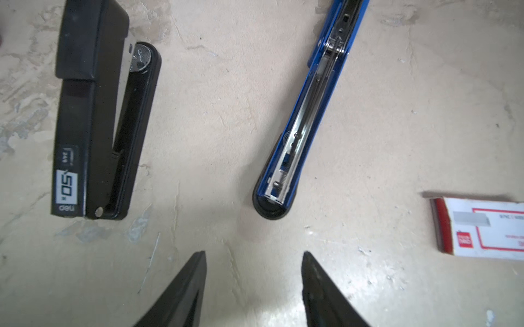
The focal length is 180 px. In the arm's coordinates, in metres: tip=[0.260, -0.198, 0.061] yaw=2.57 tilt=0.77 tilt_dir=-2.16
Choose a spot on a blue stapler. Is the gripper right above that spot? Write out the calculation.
Blue stapler: at (306, 113)
Going straight down, the gripper lands at: (248, 249)
Gap right in the image ≈ 0.048 m
Gap up in the image ≈ 0.100 m
Image right, in the arm's axes = (cos(yaw), sin(yaw)) = (cos(2.57), sin(2.57)) = (-0.841, 0.541)
Image up, in the arm's axes = (-sin(yaw), cos(yaw)) = (-0.541, -0.841)
Move = gap right × image right + gap up × image up = 0.048 × (-0.841, 0.541) + 0.100 × (-0.541, -0.841) = (-0.094, -0.058) m
Target = tip + move = (0.260, -0.198) + (-0.094, -0.058) = (0.166, -0.256) m
Length of the move = √((-0.094)² + (-0.058)²) = 0.110 m
Lined up (within 0.02 m)? 0.110 ≥ 0.02, so no
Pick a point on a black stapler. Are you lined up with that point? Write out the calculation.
Black stapler: at (93, 113)
Going straight down, the gripper lands at: (248, 249)
Gap right in the image ≈ -0.099 m
Gap up in the image ≈ 0.082 m
Image right, in the arm's axes = (cos(yaw), sin(yaw)) = (cos(2.57), sin(2.57)) = (-0.841, 0.541)
Image up, in the arm's axes = (-sin(yaw), cos(yaw)) = (-0.541, -0.841)
Move = gap right × image right + gap up × image up = -0.099 × (-0.841, 0.541) + 0.082 × (-0.541, -0.841) = (0.039, -0.123) m
Target = tip + move = (0.260, -0.198) + (0.039, -0.123) = (0.299, -0.321) m
Length of the move = √(0.039² + (-0.123)²) = 0.129 m
Lined up (within 0.02 m)? 0.129 ≥ 0.02, so no
